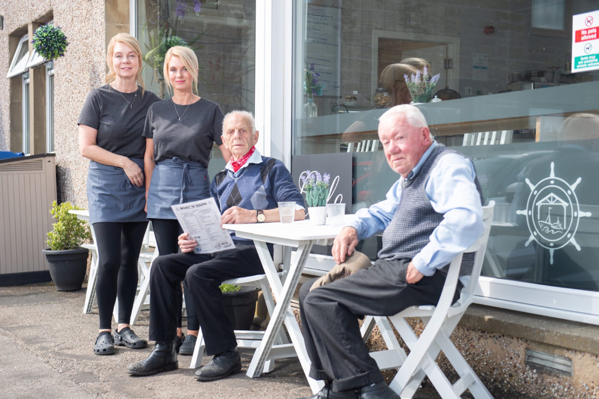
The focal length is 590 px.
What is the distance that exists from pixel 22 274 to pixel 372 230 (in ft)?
16.1

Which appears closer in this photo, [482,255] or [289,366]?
[482,255]

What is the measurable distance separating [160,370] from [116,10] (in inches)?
170

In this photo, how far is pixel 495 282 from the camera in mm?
2842

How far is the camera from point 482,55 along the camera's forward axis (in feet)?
9.82

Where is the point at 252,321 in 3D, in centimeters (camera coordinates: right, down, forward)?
(-31, 79, 386)

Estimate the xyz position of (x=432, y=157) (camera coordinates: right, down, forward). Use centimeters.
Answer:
(52, -16, 233)

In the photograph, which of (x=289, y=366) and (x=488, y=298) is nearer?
(x=488, y=298)

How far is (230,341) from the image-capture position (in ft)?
9.91

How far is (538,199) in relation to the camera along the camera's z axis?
2721 millimetres

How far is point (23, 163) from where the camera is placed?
6.33m

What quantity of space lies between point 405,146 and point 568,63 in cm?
87

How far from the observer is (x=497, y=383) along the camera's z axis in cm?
273

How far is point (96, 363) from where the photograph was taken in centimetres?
341

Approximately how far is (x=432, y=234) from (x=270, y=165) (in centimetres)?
135

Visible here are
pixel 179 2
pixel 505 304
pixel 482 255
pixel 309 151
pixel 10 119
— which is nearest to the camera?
pixel 482 255

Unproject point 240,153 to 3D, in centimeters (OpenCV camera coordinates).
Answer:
(-32, -25, 328)

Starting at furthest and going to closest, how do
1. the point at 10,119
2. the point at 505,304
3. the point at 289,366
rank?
the point at 10,119, the point at 289,366, the point at 505,304

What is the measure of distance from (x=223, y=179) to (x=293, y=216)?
571mm

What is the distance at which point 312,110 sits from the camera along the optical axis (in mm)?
4090

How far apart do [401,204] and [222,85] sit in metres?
2.90

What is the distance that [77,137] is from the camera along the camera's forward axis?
6.71 m
